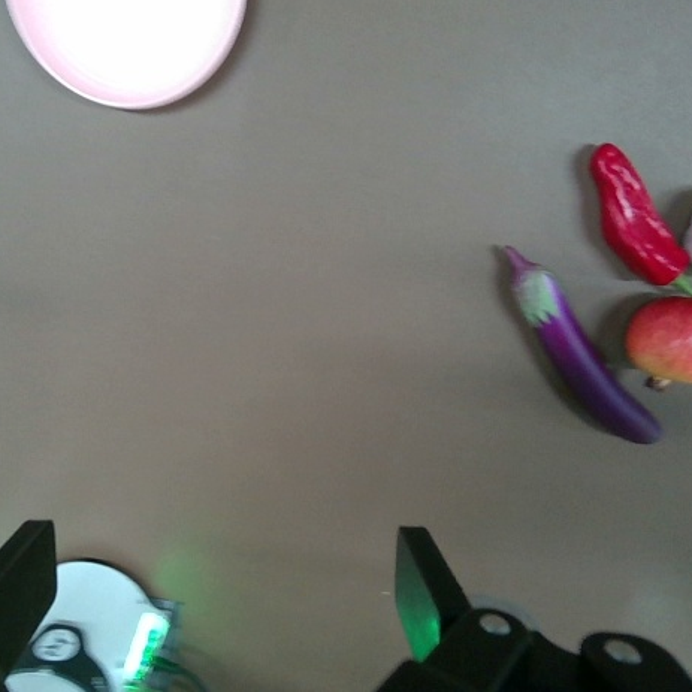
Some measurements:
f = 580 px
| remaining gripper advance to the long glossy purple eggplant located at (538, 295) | 14.2in |
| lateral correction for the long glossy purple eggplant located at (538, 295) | right |
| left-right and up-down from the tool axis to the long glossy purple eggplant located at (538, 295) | 10.1in right; 2.8in up |
